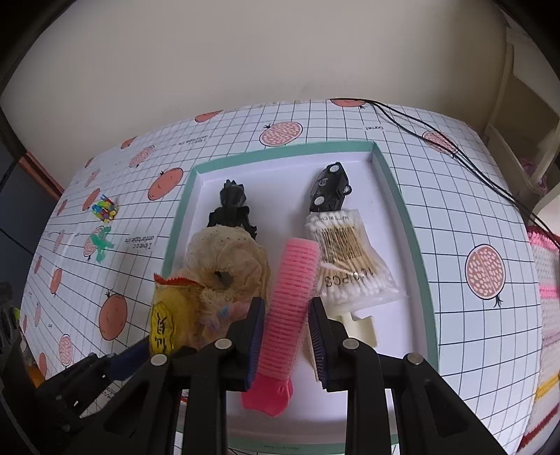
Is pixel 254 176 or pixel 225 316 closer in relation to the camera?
pixel 225 316

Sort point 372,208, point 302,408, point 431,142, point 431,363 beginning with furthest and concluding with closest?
point 431,142 → point 372,208 → point 302,408 → point 431,363

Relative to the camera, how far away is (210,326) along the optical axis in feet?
0.445

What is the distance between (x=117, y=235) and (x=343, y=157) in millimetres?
353

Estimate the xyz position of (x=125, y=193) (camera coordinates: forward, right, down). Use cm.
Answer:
(32.1, -30.1, -10.2)

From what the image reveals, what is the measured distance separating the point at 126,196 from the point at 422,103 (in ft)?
2.042

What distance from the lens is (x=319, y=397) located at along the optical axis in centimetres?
14.1

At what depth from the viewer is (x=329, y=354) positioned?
0.235ft

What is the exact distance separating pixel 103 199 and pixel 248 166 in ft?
0.887

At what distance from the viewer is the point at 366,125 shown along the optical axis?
0.283m

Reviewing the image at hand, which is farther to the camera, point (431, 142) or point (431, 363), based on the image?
point (431, 142)

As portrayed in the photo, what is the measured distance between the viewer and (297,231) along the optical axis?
0.694 feet

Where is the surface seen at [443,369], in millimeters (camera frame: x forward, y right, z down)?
(127, 142, 108)

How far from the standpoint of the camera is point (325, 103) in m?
0.329

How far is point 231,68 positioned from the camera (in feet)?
1.055

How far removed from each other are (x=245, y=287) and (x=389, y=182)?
174 mm

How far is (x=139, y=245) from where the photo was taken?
25.0 cm
